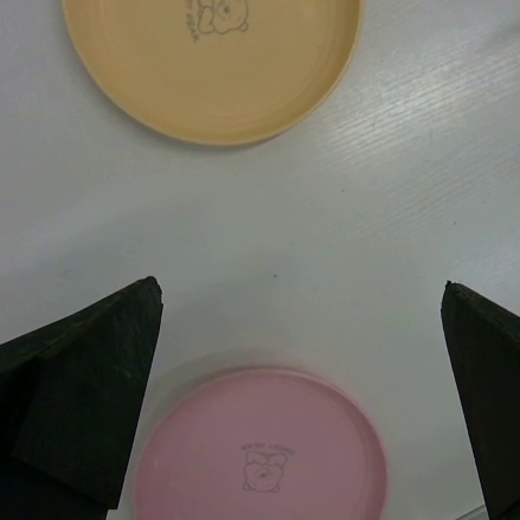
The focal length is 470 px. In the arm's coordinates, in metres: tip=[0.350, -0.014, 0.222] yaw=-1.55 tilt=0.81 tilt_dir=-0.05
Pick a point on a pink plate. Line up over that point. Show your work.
Pink plate: pixel (263, 443)
Going straight down, the gripper lands at: (294, 243)
Gap right in the picture: about -0.026 m
Gap up in the picture: about -0.162 m
Picture right, in the arm's axes = (cos(yaw), sin(yaw)) = (cos(-1.55), sin(-1.55)) = (0.021, -1.000)
Picture up, in the arm's axes = (-sin(yaw), cos(yaw)) = (1.000, 0.021)
Move = gap right * picture right + gap up * picture up = -0.026 * (0.021, -1.000) + (-0.162) * (1.000, 0.021) = (-0.163, 0.023) m
Target = tip + move = (0.350, -0.014) + (-0.163, 0.023) = (0.187, 0.009) m
Length of the move = sqrt((-0.163)^2 + 0.023^2) = 0.165 m
Lined up already (within 0.02 m)? 0.165 >= 0.02, so no
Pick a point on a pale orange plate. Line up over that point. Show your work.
Pale orange plate: pixel (218, 46)
Going straight down, the gripper lands at: (294, 243)
Gap right in the picture: about -0.054 m
Gap up in the picture: about 0.144 m
Picture right, in the arm's axes = (cos(yaw), sin(yaw)) = (cos(-1.55), sin(-1.55)) = (0.021, -1.000)
Picture up, in the arm's axes = (-sin(yaw), cos(yaw)) = (1.000, 0.021)
Move = gap right * picture right + gap up * picture up = -0.054 * (0.021, -1.000) + 0.144 * (1.000, 0.021) = (0.143, 0.057) m
Target = tip + move = (0.350, -0.014) + (0.143, 0.057) = (0.493, 0.043) m
Length of the move = sqrt(0.143^2 + 0.057^2) = 0.154 m
Lined up already (within 0.02 m)? 0.154 >= 0.02, so no
